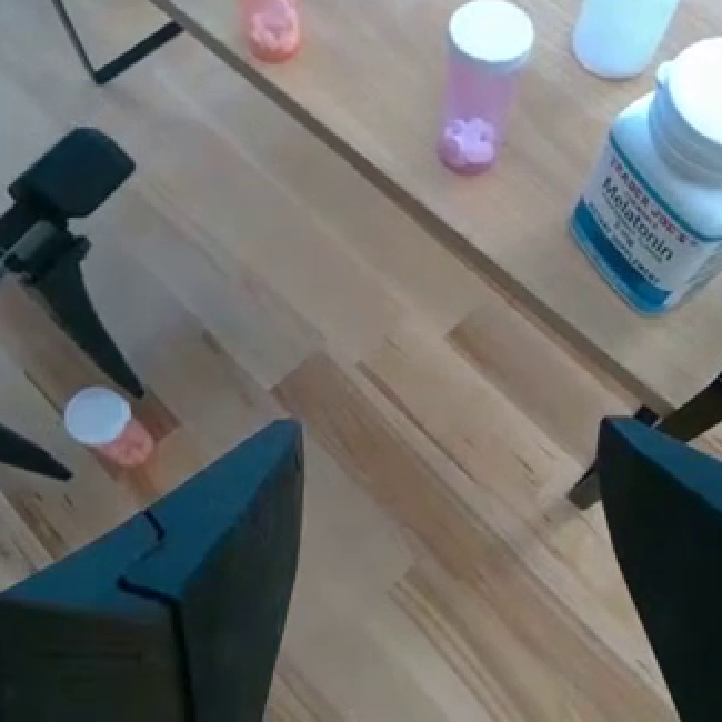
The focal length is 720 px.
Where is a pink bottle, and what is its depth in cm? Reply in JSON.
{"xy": [492, 25], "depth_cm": 22.3}
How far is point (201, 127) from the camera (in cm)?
46.1
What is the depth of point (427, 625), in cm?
34.9
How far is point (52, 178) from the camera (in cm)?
29.4
